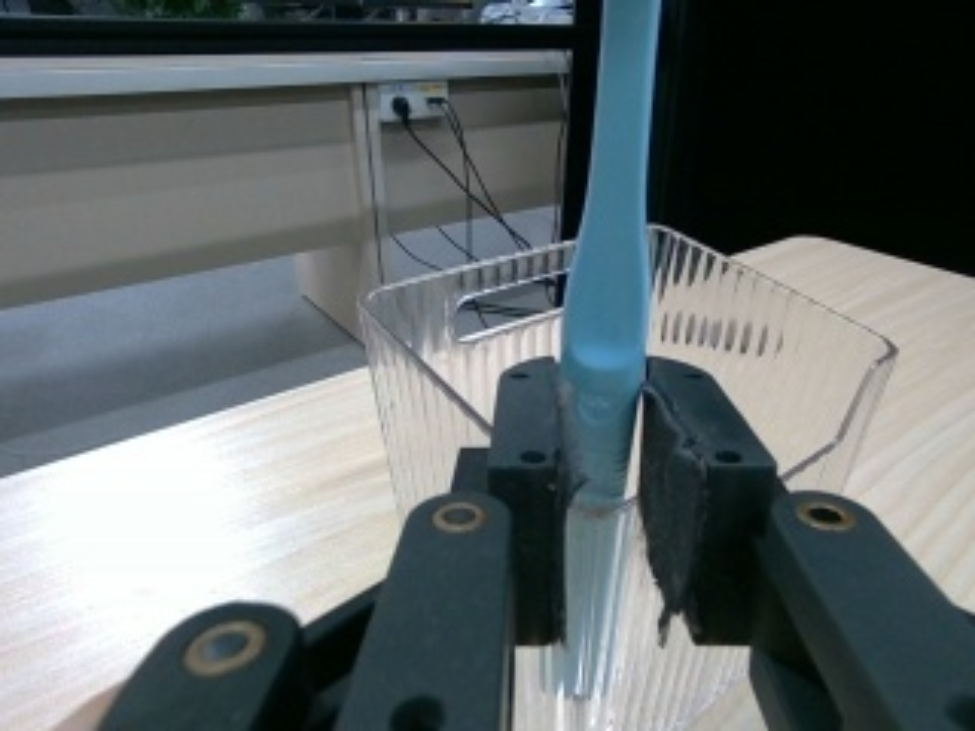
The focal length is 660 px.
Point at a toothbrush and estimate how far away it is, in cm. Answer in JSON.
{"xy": [607, 281], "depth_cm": 9.2}
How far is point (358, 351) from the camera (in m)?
1.75
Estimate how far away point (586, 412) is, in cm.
9.8
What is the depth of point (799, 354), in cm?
18.8
